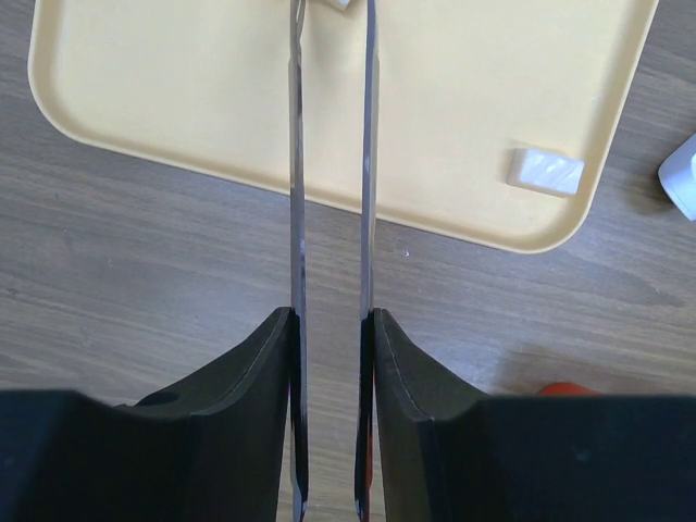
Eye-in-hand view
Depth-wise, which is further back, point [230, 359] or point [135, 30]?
point [135, 30]
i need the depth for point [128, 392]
260mm
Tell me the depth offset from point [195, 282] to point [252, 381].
-165mm
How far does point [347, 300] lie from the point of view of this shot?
253mm
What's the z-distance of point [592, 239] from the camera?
251mm
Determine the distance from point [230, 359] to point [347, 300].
157mm
